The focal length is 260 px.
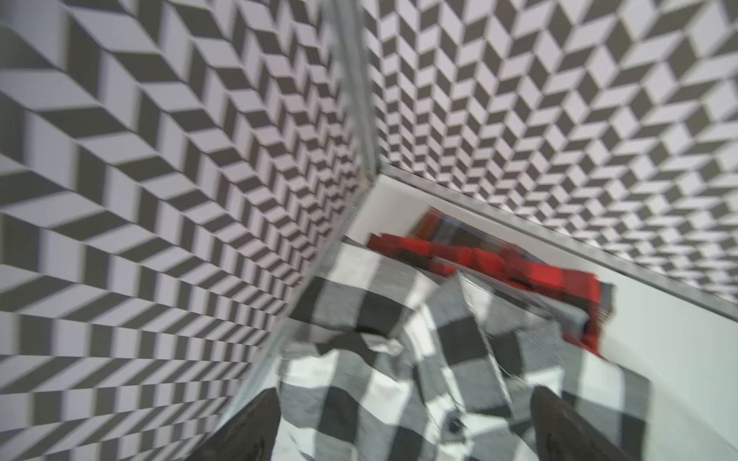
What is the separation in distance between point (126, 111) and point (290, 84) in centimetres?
14.2

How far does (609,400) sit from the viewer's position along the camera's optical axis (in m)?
0.220

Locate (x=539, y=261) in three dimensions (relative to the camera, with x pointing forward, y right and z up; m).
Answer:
(0.408, 0.257, -0.038)

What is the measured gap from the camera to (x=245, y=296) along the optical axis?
0.346 metres

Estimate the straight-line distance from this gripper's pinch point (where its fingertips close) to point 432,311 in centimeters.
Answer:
16.5

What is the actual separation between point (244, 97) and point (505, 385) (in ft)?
1.066

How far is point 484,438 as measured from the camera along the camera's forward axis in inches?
9.13

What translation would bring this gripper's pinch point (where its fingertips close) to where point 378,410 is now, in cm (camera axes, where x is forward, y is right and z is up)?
(14.2, 0.1, -10.0)

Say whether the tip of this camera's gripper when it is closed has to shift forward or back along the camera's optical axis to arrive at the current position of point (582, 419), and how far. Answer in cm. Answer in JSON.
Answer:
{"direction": "back", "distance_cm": 2.6}

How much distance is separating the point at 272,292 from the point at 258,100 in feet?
0.863

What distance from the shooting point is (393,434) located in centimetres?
23.6

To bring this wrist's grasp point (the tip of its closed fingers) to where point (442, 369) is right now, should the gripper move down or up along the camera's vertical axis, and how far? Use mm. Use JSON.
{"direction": "down", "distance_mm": 66}

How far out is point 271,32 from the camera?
22.1 centimetres

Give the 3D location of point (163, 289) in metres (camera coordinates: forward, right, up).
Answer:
(0.233, -0.193, -0.046)

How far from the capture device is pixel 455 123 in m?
0.344

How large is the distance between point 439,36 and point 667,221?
13.69 inches

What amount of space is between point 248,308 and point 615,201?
0.505 m

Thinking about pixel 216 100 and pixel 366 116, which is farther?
pixel 366 116

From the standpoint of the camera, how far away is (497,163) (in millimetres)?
368

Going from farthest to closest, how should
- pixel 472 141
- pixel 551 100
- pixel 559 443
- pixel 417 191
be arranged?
pixel 417 191 > pixel 472 141 > pixel 551 100 > pixel 559 443

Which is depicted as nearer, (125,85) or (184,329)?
(125,85)

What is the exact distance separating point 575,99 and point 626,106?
42mm

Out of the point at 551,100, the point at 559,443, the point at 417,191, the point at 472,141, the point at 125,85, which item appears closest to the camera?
the point at 559,443

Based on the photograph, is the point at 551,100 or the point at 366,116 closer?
the point at 551,100

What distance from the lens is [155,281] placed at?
223 mm

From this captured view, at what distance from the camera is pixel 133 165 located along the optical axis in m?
0.173

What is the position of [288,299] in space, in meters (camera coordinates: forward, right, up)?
(0.441, -0.151, -0.102)
